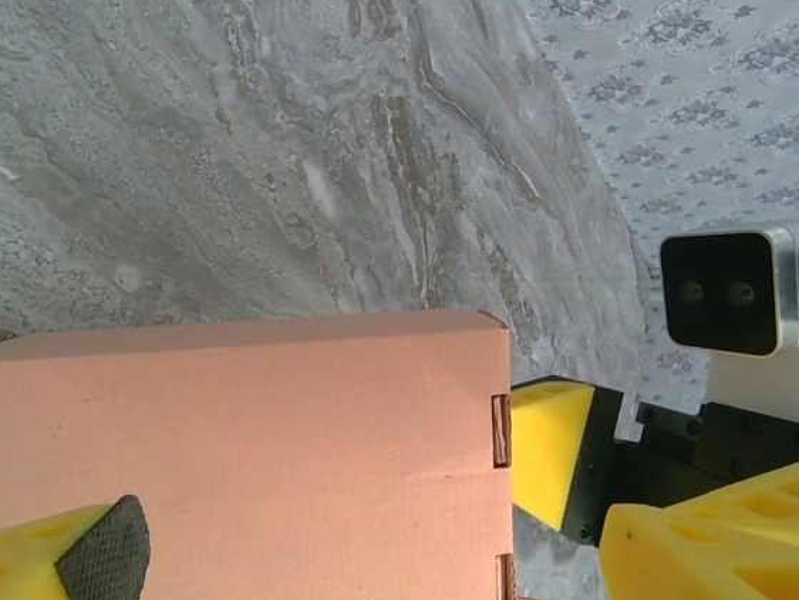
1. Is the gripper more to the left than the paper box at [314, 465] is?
nope
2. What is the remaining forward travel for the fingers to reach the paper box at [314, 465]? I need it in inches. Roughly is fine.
Roughly 2 inches ahead of the tips.
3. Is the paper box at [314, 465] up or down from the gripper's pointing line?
Go down.
